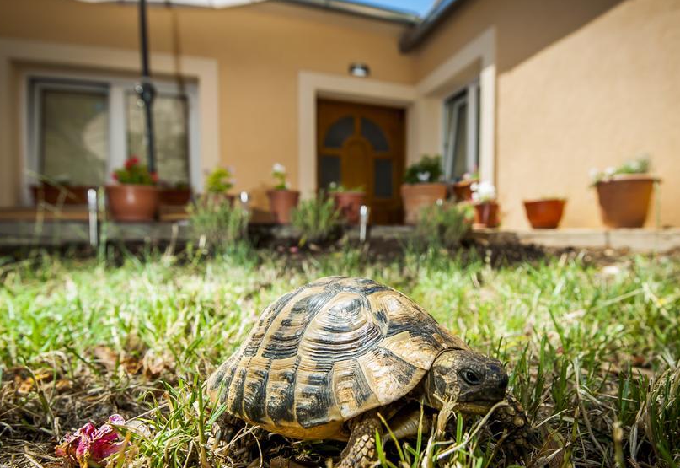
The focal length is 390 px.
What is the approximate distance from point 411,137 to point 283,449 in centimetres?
721

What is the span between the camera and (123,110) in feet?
21.0

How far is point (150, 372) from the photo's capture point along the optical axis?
1416 mm

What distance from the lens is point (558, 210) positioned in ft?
14.8

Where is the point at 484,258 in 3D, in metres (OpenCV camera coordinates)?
(1.28, 0.22, 3.45)

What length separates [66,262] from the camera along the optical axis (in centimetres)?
319

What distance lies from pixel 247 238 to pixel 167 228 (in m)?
1.03

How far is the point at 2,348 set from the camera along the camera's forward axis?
148 centimetres

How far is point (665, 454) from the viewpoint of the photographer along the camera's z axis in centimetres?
79

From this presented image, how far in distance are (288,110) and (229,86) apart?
1.03m

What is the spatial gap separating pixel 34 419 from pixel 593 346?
198 cm

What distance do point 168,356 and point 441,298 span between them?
4.71ft

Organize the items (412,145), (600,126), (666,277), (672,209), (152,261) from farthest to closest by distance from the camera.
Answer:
(412,145) > (600,126) > (672,209) > (152,261) > (666,277)

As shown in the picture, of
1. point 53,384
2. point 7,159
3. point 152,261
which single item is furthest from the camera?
point 7,159

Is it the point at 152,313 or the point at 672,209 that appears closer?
the point at 152,313

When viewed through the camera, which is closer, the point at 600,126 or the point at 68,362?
the point at 68,362

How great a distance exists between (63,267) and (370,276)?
2397mm

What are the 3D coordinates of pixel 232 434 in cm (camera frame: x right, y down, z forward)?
(-30, 56, 105)

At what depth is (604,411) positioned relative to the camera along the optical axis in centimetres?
111

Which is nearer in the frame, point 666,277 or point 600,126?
point 666,277

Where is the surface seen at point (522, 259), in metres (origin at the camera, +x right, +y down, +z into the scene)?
(1.58, 0.23, 3.36)

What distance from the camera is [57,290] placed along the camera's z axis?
239 cm

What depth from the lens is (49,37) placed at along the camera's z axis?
19.2ft
